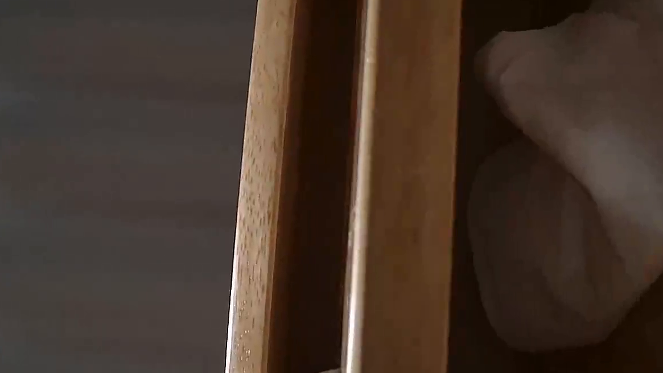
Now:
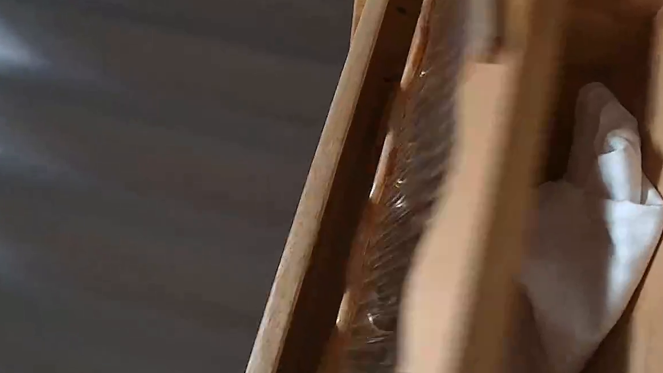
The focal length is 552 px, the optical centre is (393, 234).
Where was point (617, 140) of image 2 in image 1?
out of view
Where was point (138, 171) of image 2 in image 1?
[80, 78]
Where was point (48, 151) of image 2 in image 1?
out of view
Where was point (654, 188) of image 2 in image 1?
out of view
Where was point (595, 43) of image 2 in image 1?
out of view
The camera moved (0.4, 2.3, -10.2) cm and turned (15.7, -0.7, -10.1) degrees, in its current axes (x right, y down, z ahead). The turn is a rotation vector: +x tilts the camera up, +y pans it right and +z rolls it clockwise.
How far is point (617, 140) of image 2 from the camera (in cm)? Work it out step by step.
In image 1: out of view, so can't triangulate
Depth by eye ≈ 34.5 cm
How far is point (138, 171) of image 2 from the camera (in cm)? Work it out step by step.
In image 1: (80, 78)
Lens distortion: too large to triangulate
Depth by eye ≈ 119.0 cm
